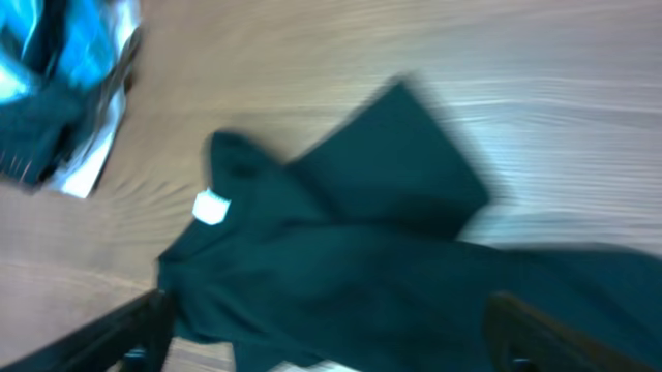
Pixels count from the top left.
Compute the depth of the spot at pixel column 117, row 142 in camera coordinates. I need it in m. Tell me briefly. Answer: About 0.433 m from the camera.
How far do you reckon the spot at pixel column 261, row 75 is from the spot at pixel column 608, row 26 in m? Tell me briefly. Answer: About 0.339 m, straight-line.
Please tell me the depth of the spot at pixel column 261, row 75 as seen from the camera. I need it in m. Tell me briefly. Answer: Close to 0.386 m.
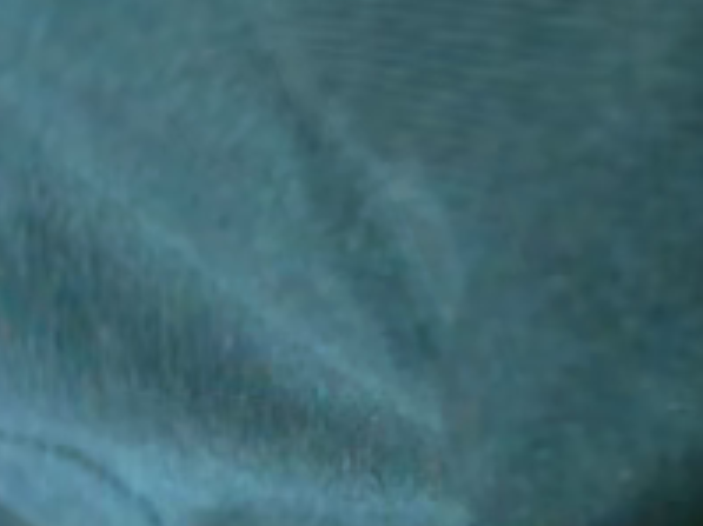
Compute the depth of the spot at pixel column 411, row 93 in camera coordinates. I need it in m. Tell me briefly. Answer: About 0.092 m from the camera.
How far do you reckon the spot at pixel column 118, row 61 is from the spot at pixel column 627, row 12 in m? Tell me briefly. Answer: About 0.062 m, straight-line.
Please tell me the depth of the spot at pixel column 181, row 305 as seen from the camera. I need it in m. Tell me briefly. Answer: Close to 0.132 m.
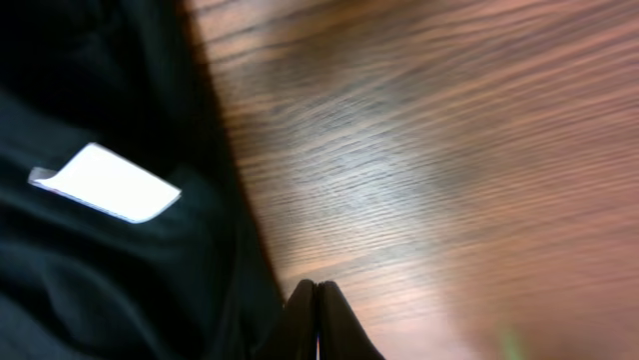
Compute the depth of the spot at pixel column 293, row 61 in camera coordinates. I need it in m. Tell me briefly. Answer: About 0.116 m from the camera.
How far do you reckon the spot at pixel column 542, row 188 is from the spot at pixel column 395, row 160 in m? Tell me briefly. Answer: About 0.067 m, straight-line.
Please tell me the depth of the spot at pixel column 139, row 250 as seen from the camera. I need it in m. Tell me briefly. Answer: Close to 0.175 m.
